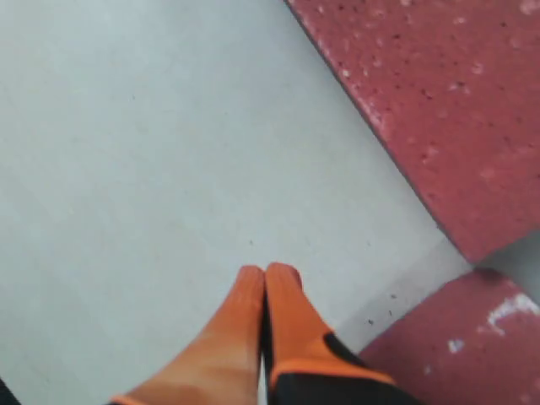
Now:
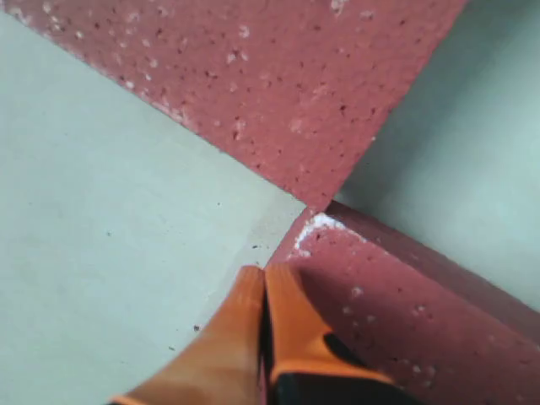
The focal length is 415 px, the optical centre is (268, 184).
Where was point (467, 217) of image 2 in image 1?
out of view
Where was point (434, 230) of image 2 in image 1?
out of view
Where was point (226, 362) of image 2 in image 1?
on the gripper
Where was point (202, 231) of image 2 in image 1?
[343, 266]
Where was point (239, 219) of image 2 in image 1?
[385, 265]
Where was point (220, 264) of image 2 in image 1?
[352, 302]
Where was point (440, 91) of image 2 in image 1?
out of view
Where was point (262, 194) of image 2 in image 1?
[417, 248]
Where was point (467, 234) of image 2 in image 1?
out of view
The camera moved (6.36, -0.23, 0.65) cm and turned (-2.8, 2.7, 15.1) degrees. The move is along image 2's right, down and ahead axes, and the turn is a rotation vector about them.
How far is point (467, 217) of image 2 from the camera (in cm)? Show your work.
In image 1: out of view, so can't triangulate
Depth by eye ≈ 17.2 cm
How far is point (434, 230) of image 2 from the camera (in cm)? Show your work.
In image 1: out of view, so can't triangulate
Depth by eye ≈ 17.4 cm
